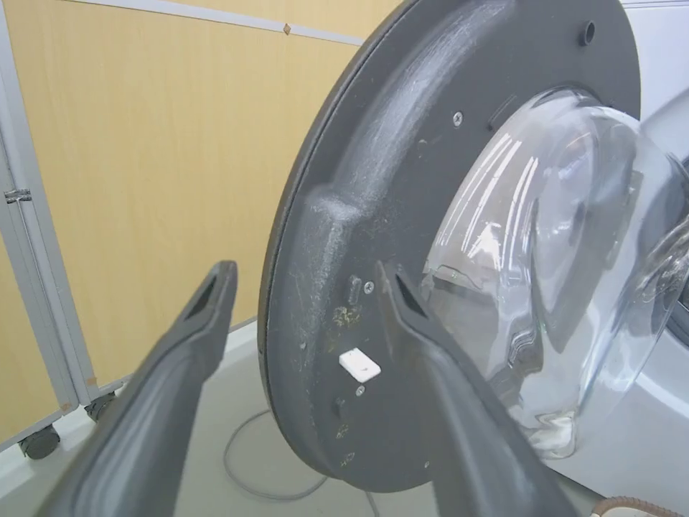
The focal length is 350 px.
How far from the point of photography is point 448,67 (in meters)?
0.187

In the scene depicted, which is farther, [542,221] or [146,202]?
[146,202]

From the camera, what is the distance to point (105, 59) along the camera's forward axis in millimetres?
526

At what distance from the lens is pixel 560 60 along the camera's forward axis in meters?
0.247

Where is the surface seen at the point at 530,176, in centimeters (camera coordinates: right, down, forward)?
(11.6, -5.2, 22.7)

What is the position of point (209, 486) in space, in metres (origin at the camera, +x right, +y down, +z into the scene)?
(-0.243, 0.411, 0.612)

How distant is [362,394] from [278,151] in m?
0.714

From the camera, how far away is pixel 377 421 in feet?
0.846

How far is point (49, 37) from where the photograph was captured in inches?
18.31

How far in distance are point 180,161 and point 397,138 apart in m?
0.618

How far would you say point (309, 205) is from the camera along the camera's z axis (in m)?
0.185

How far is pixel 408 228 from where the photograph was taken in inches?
8.05

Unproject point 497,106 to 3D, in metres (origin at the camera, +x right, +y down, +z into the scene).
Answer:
(0.093, -0.094, 0.220)

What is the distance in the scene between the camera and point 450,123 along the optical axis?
0.650ft

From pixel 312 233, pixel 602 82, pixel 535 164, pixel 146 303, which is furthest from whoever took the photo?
pixel 146 303

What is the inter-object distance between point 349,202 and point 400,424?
0.613ft

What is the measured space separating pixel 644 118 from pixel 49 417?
107.9 centimetres

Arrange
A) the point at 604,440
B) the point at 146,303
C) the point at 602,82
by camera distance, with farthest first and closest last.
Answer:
the point at 146,303 → the point at 604,440 → the point at 602,82

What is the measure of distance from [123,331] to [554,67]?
2.632ft

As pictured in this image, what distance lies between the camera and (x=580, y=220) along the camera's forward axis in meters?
0.255

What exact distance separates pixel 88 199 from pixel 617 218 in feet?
2.368

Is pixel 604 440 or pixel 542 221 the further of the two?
pixel 604 440

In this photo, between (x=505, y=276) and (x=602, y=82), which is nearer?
(x=505, y=276)
